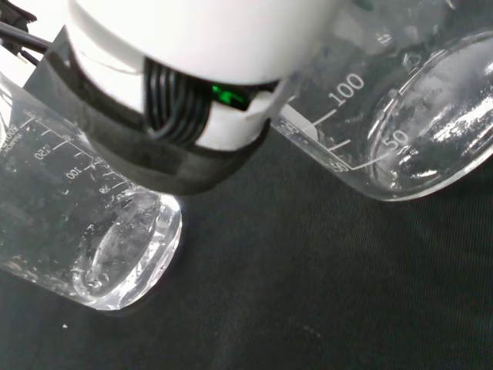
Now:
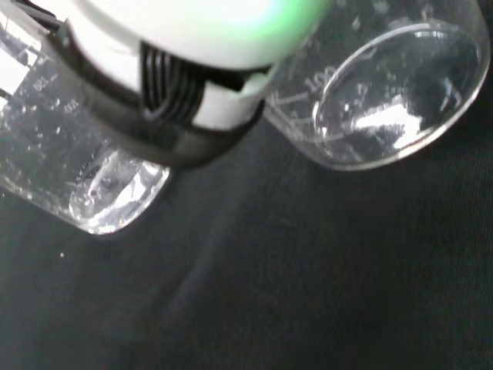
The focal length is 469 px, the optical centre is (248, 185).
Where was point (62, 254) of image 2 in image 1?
[64, 326]
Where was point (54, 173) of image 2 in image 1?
[61, 257]
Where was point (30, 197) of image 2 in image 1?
[35, 281]
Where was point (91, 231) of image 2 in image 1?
[99, 308]
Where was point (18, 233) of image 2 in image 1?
[14, 291]
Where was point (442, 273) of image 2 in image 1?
out of view
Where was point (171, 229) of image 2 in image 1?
[184, 314]
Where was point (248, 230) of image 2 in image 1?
[270, 330]
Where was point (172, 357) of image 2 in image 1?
out of view
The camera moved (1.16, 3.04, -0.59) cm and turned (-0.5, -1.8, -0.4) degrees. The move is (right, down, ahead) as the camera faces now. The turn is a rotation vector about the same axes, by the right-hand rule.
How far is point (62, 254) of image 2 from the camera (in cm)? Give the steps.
In image 1: (64, 326)
Lens distortion: small
Without the rotation = (64, 326) rotated by (0.5, 1.8, 0.4) degrees = (80, 319)
Disparity in y = 319 − 254 = 65 px
Pixels from centre = 319 − 185 = 134 px
Depth = (focal length × move down − pixels from centre × move ahead) ÷ disparity = (469 × 3.04 − 134 × (-0.59)) ÷ 65 = (1425.76 − (-79.06)) ÷ 65 = 1504.82 ÷ 65 = 23.2 cm
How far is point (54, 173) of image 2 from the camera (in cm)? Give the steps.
In image 1: (61, 257)
Lens distortion: small
Without the rotation = (61, 257) rotated by (0.5, 1.8, 0.4) degrees = (78, 251)
Disparity in y = 251 − 173 = 78 px
Pixels from centre = 251 − 185 = 66 px
Depth = (focal length × move down − pixels from centre × move ahead) ÷ disparity = (469 × 3.04 − 66 × (-0.59)) ÷ 78 = (1425.76 − (-38.94)) ÷ 78 = 1464.7 ÷ 78 = 18.8 cm
